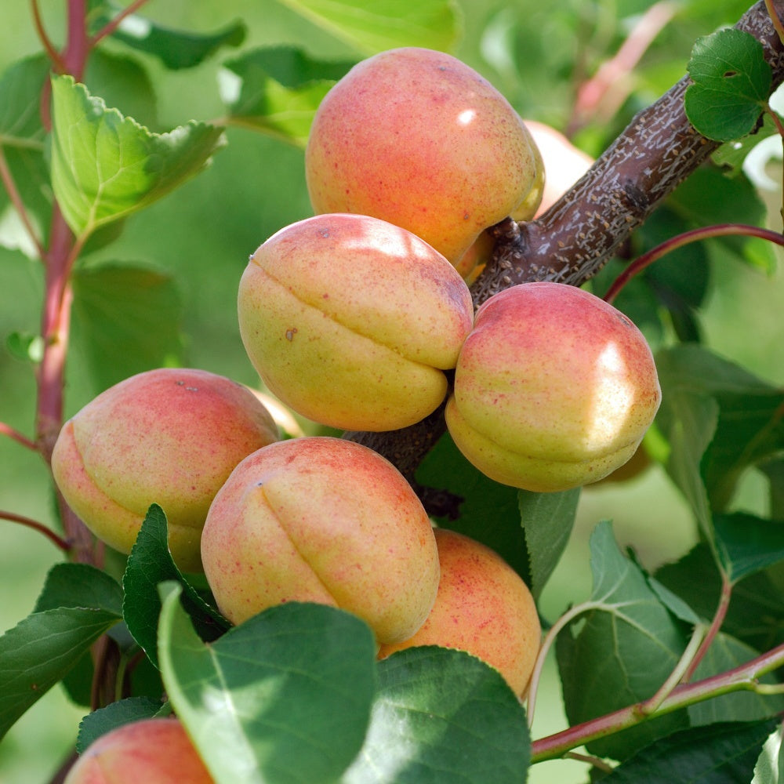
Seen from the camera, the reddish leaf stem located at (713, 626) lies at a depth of 29.7 cm.
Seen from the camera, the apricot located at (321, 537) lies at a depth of 24.0 cm.
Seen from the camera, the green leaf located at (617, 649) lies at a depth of 30.2 cm.
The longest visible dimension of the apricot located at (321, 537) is 4.3 cm.
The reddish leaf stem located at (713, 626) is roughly 0.2 cm across.
